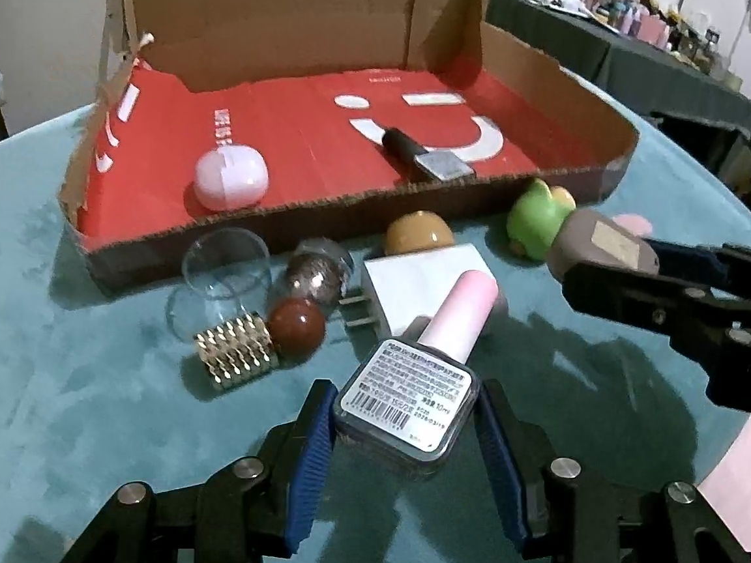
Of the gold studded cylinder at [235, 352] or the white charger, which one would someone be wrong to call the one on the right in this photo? The gold studded cylinder.
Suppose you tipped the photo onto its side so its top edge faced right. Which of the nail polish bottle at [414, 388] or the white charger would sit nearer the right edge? The white charger.
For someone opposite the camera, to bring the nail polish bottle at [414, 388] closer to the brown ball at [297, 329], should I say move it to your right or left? Right.
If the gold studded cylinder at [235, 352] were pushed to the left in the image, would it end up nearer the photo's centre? No.
